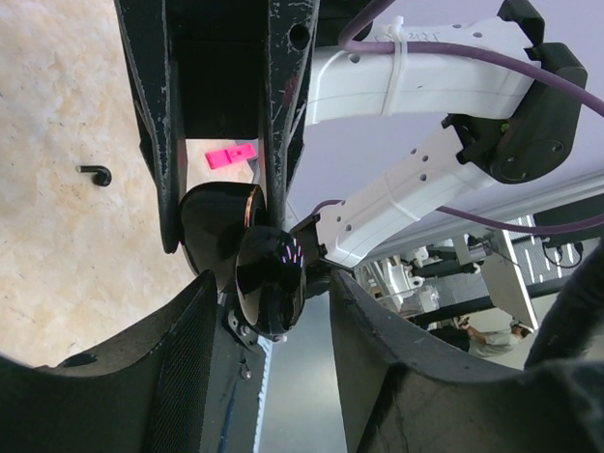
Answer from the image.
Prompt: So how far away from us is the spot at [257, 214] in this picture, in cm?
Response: about 14.6 cm

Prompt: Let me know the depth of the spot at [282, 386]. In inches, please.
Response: about 23.1 in

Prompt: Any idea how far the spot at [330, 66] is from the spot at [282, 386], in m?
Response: about 0.451 m

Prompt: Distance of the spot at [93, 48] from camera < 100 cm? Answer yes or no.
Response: yes

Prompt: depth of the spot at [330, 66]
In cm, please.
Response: about 29.3 cm

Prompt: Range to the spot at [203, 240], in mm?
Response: about 145 mm

